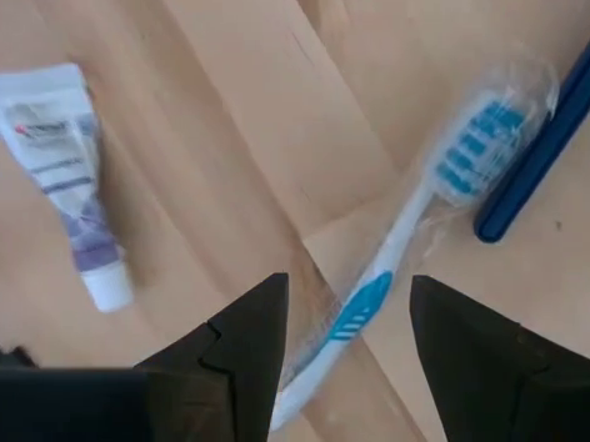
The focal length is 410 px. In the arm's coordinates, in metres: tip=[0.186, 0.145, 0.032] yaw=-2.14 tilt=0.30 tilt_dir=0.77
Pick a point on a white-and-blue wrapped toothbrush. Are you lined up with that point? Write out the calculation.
White-and-blue wrapped toothbrush: pixel (424, 230)
Where the gripper would land: (383, 236)
Gap right in the image: about 0.014 m
Gap up in the image: about 0.003 m
Image right, in the arm's axes = (cos(yaw), sin(yaw)) = (cos(-2.14), sin(-2.14)) = (-0.539, -0.842)
Image up, in the arm's axes = (-sin(yaw), cos(yaw)) = (0.842, -0.539)
Move = gap right * image right + gap up * image up = 0.014 * (-0.539, -0.842) + 0.003 * (0.842, -0.539) = (-0.005, -0.013) m
New position = tip + move = (0.186, 0.145) + (-0.005, -0.013) = (0.181, 0.132) m
Distance to move = sqrt((-0.005)^2 + (-0.013)^2) = 0.014 m
Lined up (within 0.02 m)? 0.014 < 0.02, so yes
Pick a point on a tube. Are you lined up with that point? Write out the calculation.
Tube: pixel (60, 167)
Where the gripper would land: (383, 236)
Gap right in the image: about -0.122 m
Gap up in the image: about 0.023 m
Image right, in the arm's axes = (cos(yaw), sin(yaw)) = (cos(-2.14), sin(-2.14)) = (-0.539, -0.842)
Image up, in the arm's axes = (-sin(yaw), cos(yaw)) = (0.842, -0.539)
Move = gap right * image right + gap up * image up = -0.122 * (-0.539, -0.842) + 0.023 * (0.842, -0.539) = (0.085, 0.090) m
New position = tip + move = (0.186, 0.145) + (0.085, 0.090) = (0.271, 0.235) m
Distance to move = sqrt(0.085^2 + 0.090^2) = 0.124 m
Lined up (within 0.02 m)? 0.124 >= 0.02, so no
